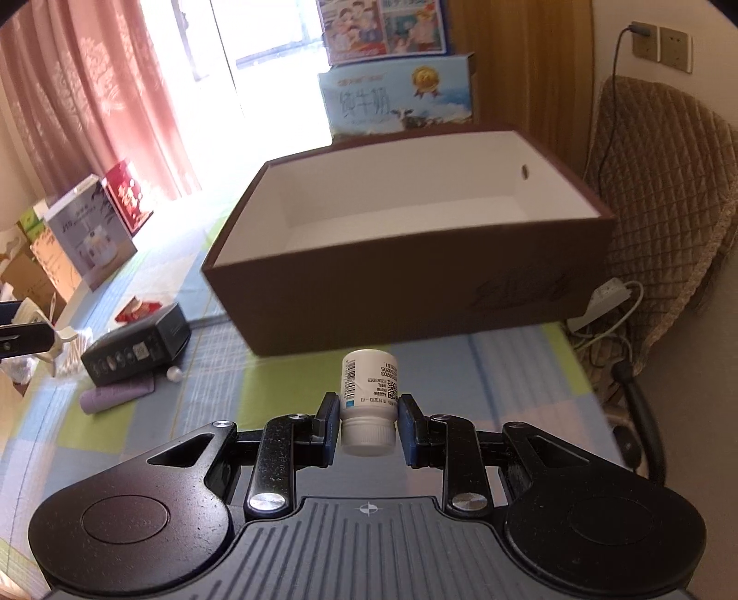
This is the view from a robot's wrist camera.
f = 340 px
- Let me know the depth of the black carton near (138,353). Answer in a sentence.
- From where the picture was taken, the black carton near (138,353) is about 0.320 metres away.
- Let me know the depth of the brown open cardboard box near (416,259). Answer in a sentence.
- From where the picture was taken, the brown open cardboard box near (416,259) is about 0.253 metres away.
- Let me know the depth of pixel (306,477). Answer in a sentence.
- From where the picture was taken, pixel (306,477) is about 0.250 metres away.
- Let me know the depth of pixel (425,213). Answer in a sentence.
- From where the picture was taken, pixel (425,213) is about 0.470 metres away.
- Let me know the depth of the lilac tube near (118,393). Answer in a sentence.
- From where the picture was taken, the lilac tube near (118,393) is about 0.324 metres away.
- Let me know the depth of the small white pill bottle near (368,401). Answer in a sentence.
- From where the picture was taken, the small white pill bottle near (368,401) is about 0.125 metres away.
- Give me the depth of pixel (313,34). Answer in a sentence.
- The depth of pixel (313,34) is 1.248 metres.
